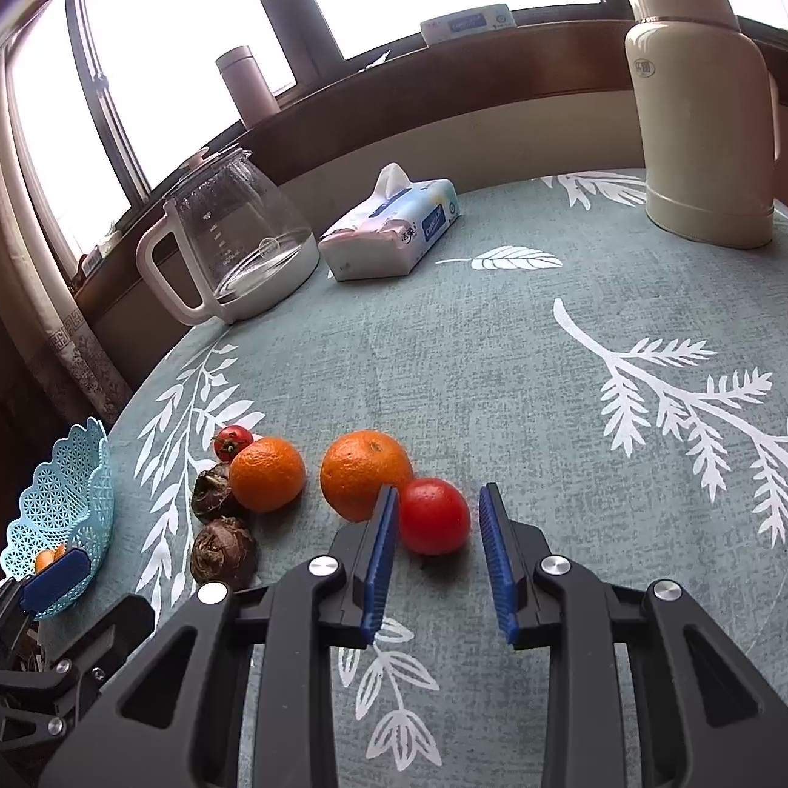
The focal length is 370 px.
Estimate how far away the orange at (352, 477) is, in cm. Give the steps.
Real span ≈ 3.7 cm
Edge pixels: (327, 501), (395, 440)
Span in the image = √((395 − 327)² + (501 − 440)²) = 91 px
Distance = focal length × real span / span in the image = 370 × 3.7 / 91 = 15.0 cm
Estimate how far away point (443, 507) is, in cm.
12.3
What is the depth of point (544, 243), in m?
0.27
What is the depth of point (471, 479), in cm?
15.4
